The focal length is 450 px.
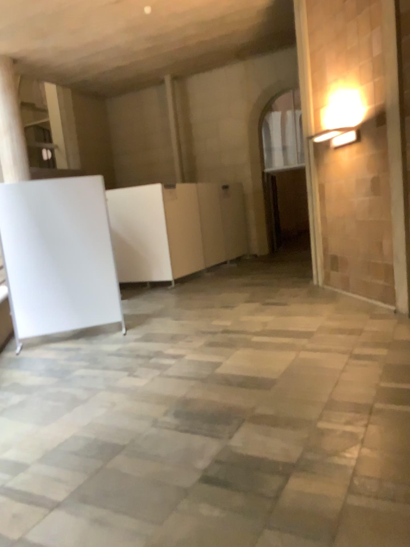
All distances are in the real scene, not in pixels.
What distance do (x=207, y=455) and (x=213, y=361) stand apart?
5.13 ft

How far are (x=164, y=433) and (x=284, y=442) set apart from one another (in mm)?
781

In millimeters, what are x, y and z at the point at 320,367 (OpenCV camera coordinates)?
(970, 810, 3781)

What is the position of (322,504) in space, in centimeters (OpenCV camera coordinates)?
(55, 110, 212)

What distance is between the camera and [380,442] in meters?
2.57

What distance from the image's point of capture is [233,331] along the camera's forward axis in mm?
4953

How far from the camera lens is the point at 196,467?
2506mm

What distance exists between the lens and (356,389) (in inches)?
130

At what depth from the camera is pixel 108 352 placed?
4.76 metres

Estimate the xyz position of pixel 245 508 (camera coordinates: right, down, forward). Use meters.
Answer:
(0.19, 1.14, 2.14)

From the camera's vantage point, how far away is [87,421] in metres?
3.22

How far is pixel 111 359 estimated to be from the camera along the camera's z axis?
4.54 m

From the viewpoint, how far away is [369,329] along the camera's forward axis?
15.0 ft

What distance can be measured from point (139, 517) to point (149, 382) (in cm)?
169

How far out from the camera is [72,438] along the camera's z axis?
2.99m

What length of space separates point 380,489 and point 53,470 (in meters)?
1.81
